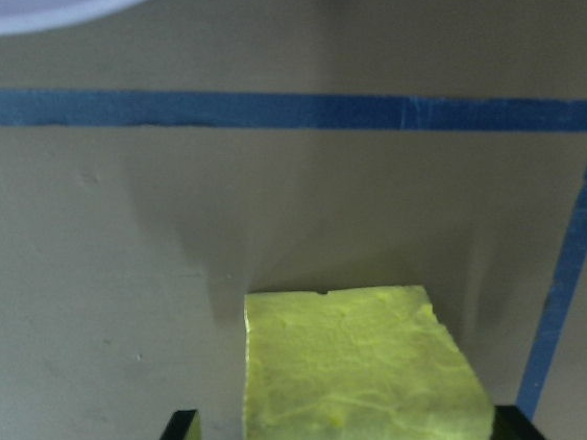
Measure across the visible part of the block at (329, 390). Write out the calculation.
Actual size ~ 6.1 cm
Endpoints: (244, 390), (484, 390)
Size in pixels = 484 - 244 = 240 px
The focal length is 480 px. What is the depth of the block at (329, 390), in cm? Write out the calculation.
Distance = focal length * actual size / size in pixels = 480 * 6.1 / 240 = 12.2 cm
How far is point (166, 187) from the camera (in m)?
0.144
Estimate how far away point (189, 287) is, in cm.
16.0
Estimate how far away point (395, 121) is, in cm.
14.1
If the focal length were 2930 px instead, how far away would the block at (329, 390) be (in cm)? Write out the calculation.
Distance = focal length * actual size / size in pixels = 2930 * 6.1 / 240 = 74.5 cm
